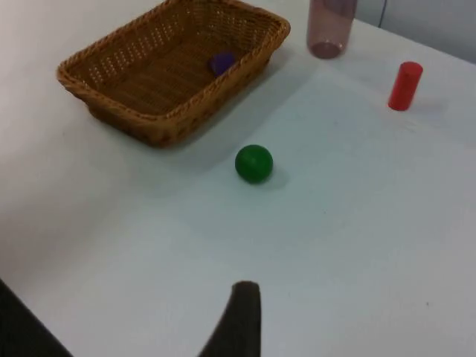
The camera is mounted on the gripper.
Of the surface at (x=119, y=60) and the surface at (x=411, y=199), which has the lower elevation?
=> the surface at (x=411, y=199)
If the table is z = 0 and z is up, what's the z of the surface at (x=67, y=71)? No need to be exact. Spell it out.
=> fifty-seven millimetres
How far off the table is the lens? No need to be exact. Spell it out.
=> three hundred ninety-nine millimetres
